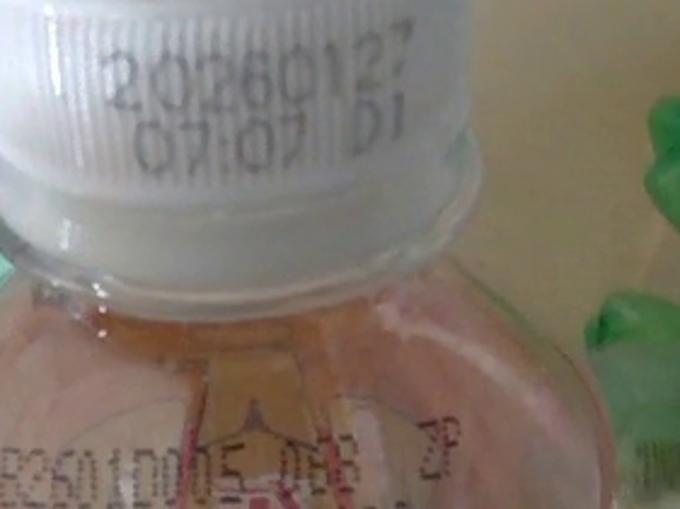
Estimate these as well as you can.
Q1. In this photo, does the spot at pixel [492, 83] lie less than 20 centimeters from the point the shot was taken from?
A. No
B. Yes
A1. A

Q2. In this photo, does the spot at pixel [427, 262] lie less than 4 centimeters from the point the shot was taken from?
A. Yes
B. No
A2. B

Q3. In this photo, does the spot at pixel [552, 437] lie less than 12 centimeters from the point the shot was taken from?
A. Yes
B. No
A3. A

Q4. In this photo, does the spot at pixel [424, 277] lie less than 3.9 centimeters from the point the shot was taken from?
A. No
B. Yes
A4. A

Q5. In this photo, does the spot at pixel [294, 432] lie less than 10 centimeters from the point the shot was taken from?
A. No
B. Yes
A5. B

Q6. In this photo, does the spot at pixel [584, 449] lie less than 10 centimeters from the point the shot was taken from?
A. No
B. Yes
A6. B

